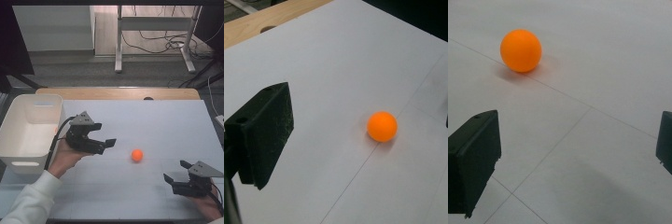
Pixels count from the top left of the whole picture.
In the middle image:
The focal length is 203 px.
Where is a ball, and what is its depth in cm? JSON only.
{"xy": [382, 126], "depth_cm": 25.4}
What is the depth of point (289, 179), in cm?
22.9
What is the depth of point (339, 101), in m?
0.313
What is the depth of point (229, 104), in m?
0.276
